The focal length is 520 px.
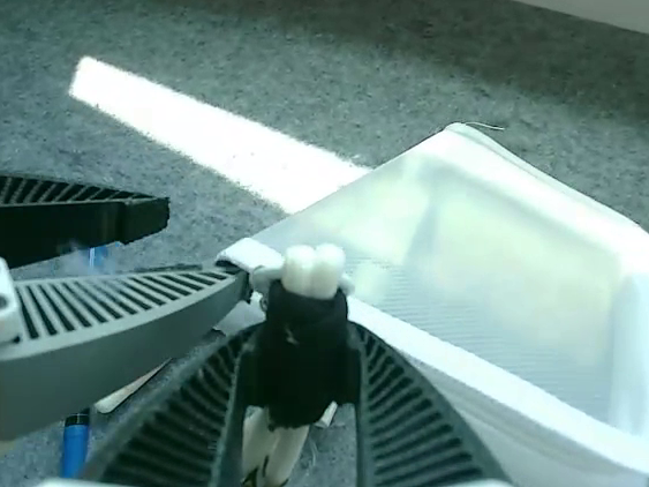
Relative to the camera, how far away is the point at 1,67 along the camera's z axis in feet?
1.357

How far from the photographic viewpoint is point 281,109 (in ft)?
1.195

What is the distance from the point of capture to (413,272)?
0.281 metres

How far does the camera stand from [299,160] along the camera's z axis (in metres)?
0.336

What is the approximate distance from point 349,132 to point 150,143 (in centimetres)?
13.6

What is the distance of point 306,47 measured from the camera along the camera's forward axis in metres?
0.400

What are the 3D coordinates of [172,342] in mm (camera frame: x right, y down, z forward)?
(-36, 23, 124)

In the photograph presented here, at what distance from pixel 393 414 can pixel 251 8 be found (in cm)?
41.3

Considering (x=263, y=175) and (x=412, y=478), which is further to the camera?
(x=263, y=175)

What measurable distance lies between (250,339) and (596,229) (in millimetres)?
239

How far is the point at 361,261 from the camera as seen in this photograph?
28.6 centimetres

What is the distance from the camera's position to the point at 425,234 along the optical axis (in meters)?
0.294

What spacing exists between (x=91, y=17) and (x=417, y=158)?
1.029 ft

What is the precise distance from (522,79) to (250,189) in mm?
205

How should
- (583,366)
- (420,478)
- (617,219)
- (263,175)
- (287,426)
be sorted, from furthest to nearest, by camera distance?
(263,175)
(617,219)
(583,366)
(287,426)
(420,478)

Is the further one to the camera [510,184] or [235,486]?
[510,184]

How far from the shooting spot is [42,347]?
0.311ft

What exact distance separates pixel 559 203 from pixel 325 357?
23.2cm

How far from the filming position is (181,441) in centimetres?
8.8

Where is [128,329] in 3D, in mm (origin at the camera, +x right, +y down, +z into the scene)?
(-41, 18, 110)

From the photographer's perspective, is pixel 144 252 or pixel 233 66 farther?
pixel 233 66

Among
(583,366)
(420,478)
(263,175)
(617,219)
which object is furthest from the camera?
(263,175)

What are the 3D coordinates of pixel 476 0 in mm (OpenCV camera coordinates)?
(122, -195, 415)
